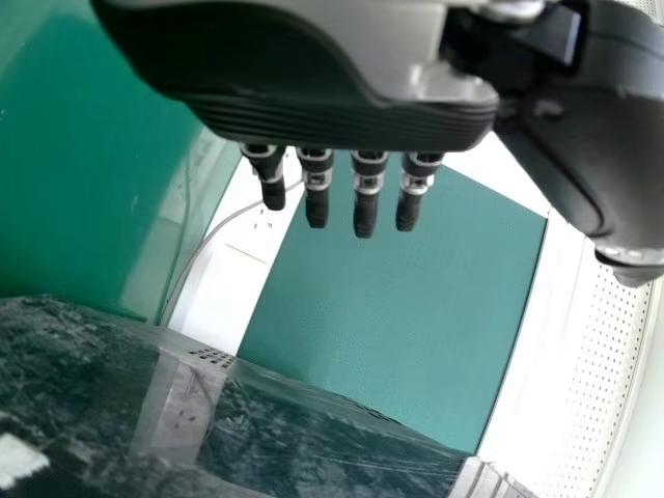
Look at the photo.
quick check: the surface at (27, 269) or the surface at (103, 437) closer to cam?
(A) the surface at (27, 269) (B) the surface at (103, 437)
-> (B) the surface at (103, 437)
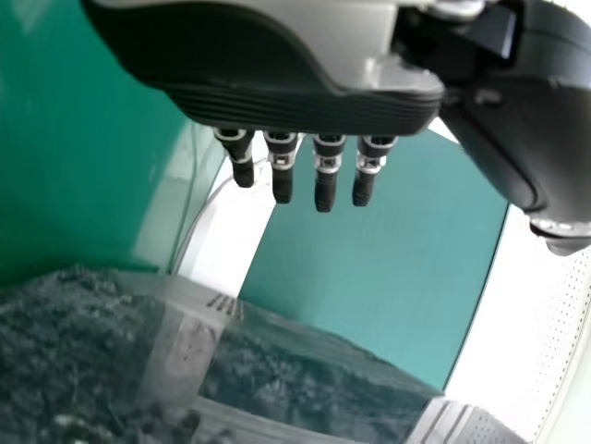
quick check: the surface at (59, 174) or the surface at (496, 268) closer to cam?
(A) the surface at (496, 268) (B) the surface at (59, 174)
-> (B) the surface at (59, 174)
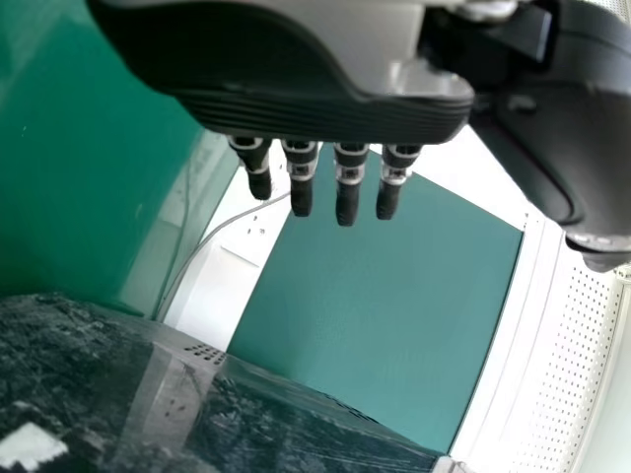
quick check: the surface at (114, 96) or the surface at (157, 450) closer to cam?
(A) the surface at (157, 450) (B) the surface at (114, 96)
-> (A) the surface at (157, 450)
